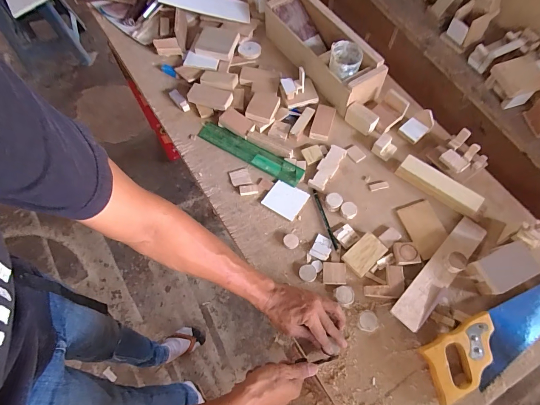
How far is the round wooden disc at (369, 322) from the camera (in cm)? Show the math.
Opposite edges: (368, 310), (368, 332)
Actual size parallel to the image plane ≈ 4.0 cm
Size in the image = 332 − 310 = 22 px
Focal length ≈ 300 px
Distance = focal length × actual size / size in the image = 300 × 4.0 / 22 = 54.5 cm
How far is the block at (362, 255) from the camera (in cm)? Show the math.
Opposite edges: (349, 268), (379, 239)
Actual size parallel to the image plane ≈ 7.9 cm
Size in the image = √((379 − 349)² + (268 − 239)²) = 42 px
Distance = focal length × actual size / size in the image = 300 × 7.9 / 42 = 56.4 cm
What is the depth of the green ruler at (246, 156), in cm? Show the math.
Opposite edges: (202, 126), (300, 180)
Actual size parallel to the image plane ≈ 24.2 cm
Size in the image = √((300 − 202)² + (180 − 126)²) = 112 px
Distance = focal length × actual size / size in the image = 300 × 24.2 / 112 = 64.8 cm
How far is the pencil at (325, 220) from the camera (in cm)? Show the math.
Opposite edges: (313, 189), (337, 251)
Actual size parallel to the image plane ≈ 13.4 cm
Size in the image = √((337 − 313)² + (251 − 189)²) = 66 px
Distance = focal length × actual size / size in the image = 300 × 13.4 / 66 = 60.9 cm
